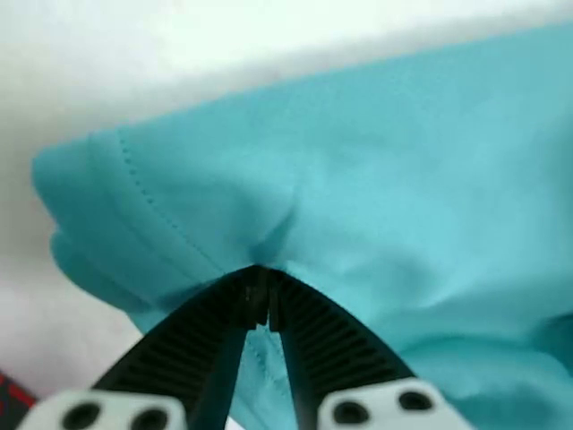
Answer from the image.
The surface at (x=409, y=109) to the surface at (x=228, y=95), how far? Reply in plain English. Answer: The vector from the surface at (x=409, y=109) to the surface at (x=228, y=95) has a length of 5 cm.
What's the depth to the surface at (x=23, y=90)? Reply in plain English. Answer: Along the camera's viewing axis, the surface at (x=23, y=90) is 10 cm out.
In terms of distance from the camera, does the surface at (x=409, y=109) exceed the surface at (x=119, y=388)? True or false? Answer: true
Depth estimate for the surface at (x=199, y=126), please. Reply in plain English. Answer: Along the camera's viewing axis, the surface at (x=199, y=126) is 10 cm out.
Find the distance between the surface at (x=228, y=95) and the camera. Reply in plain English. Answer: Looking through the camera, the surface at (x=228, y=95) is about 10 cm away.
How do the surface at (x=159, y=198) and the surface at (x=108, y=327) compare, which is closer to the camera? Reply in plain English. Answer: Of the surface at (x=159, y=198) and the surface at (x=108, y=327), the camera is closer to the surface at (x=159, y=198).
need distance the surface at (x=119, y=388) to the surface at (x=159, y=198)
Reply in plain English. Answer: Measured point to point, the surface at (x=119, y=388) and the surface at (x=159, y=198) are 5 cm apart.
